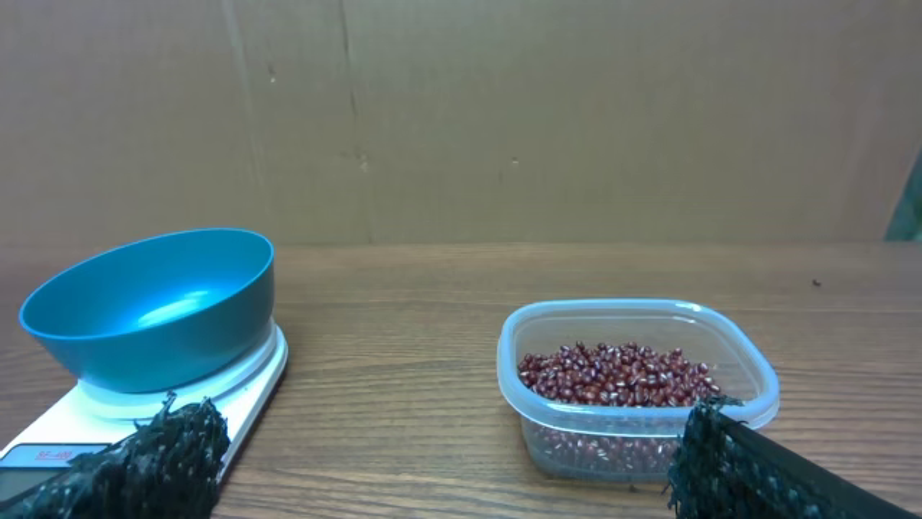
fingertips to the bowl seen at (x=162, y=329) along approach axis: 17cm
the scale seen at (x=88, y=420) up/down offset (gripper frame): down: 17cm
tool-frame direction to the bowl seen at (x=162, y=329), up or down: down
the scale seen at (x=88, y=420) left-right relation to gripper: left
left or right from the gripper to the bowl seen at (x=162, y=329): left
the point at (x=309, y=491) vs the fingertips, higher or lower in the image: lower
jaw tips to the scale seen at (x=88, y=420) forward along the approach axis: 18cm
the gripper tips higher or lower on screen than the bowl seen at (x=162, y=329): lower
